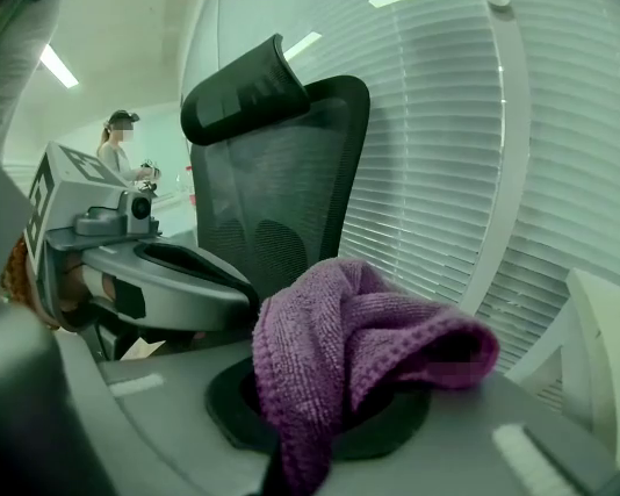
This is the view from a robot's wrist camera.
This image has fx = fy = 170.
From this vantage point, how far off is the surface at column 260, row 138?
Approximately 0.341 metres.
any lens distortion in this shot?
yes, strong fisheye-style warping
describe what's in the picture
A purple cloth is draped in front of a gripper's camera, with a black mesh office chair, window blinds, a grey device carrying a camera, and a person in a cap standing in the background.
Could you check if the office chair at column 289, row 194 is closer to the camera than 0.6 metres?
Yes.
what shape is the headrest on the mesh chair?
curved, rounded rectangle
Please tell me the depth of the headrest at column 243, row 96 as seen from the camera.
Approximately 0.271 metres.
